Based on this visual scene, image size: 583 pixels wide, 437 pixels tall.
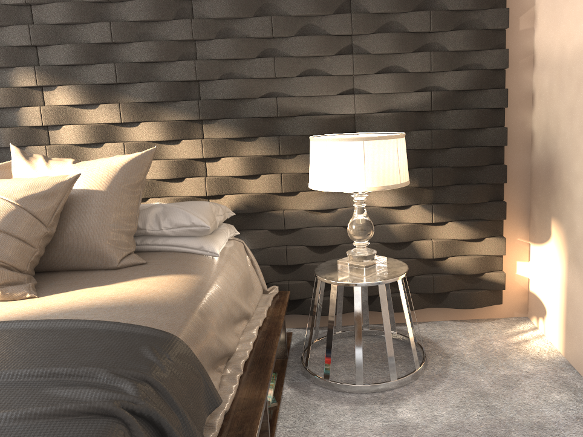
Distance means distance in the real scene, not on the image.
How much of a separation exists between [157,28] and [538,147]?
205cm

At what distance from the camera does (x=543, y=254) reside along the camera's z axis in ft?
8.78

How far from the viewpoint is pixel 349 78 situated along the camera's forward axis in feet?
8.98

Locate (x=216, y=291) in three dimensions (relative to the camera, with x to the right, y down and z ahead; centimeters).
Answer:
(-29, 28, 212)

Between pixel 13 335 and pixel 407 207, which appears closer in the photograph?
pixel 13 335

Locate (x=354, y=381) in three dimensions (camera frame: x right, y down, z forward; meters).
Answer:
(0.29, 0.74, 2.42)

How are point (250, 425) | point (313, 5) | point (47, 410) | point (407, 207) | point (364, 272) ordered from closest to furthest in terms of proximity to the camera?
point (47, 410) < point (250, 425) < point (364, 272) < point (313, 5) < point (407, 207)

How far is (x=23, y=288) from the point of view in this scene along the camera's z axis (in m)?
1.92

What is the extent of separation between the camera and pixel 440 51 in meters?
2.64

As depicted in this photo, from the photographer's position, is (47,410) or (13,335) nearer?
(47,410)

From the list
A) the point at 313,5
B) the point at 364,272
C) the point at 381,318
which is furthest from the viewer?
the point at 381,318

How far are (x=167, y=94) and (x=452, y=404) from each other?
2.00 m

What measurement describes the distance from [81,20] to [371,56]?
1.45 metres

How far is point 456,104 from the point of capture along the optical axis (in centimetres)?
271

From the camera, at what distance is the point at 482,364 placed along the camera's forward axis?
8.10 feet

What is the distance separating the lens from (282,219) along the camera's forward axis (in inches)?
113

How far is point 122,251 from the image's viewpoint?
7.35ft

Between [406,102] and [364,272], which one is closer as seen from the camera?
[364,272]

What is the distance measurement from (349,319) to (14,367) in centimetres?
196

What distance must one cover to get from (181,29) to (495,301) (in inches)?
87.2

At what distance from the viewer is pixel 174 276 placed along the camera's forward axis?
2.13 meters

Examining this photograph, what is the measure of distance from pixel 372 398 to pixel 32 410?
1.45m

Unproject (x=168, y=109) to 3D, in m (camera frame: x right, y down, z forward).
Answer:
(-0.63, -0.57, 2.83)
